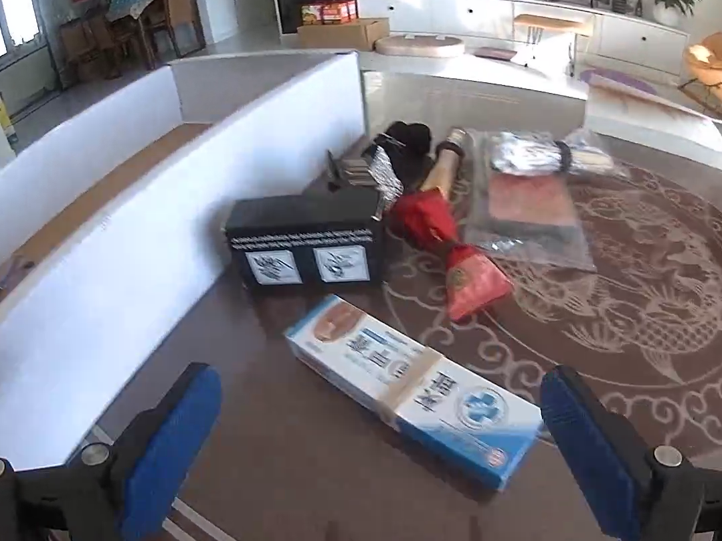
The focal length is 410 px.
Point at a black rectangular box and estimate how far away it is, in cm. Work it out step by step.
Location: (304, 249)
Endpoints: (226, 240), (382, 234)
Span in the image = sqrt((382 - 226)^2 + (240 - 234)^2) = 156 px
Actual span ≈ 9.8 cm
Depth = focal length * actual span / span in the image = 410 * 9.8 / 156 = 25.8 cm
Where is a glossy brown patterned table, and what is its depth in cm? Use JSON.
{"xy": [705, 302], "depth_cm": 23.0}
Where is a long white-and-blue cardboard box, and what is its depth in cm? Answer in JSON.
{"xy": [411, 386], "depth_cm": 19.0}
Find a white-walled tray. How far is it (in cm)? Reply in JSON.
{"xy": [117, 275], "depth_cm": 20.8}
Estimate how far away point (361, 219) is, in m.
0.237
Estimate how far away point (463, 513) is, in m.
0.161
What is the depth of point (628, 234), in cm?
29.3
